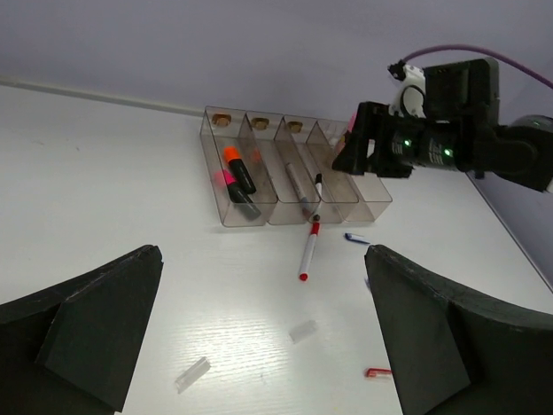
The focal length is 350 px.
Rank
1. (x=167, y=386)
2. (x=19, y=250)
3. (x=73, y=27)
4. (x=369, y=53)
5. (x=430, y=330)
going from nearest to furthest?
(x=430, y=330), (x=167, y=386), (x=19, y=250), (x=73, y=27), (x=369, y=53)

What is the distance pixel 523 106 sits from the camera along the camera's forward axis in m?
0.868

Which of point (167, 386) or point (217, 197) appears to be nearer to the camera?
point (167, 386)

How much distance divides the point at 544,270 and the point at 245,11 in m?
0.852

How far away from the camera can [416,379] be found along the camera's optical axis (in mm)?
99

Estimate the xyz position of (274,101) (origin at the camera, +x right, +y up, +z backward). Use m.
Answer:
(-0.005, 0.232, -0.763)

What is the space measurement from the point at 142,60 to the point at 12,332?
0.673 meters

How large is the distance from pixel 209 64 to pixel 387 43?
36.4 centimetres

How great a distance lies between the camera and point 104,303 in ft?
0.334

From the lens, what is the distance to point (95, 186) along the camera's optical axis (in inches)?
20.19

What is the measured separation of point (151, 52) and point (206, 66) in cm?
10.1

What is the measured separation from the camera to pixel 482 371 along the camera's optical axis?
0.219ft

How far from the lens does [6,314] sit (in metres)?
0.076

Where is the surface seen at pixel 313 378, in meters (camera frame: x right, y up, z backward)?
(0.047, -0.217, -0.435)

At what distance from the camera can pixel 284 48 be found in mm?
676

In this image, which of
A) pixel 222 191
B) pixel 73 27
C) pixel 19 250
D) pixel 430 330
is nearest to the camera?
pixel 430 330

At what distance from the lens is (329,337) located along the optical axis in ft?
1.576

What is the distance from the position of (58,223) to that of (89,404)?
43.3 cm

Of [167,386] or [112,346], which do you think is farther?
[167,386]

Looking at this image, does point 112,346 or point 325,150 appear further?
point 325,150

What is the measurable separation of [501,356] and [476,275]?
717mm

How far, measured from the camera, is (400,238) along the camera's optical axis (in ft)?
2.199

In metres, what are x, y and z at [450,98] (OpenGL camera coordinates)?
(0.187, 0.117, -0.372)
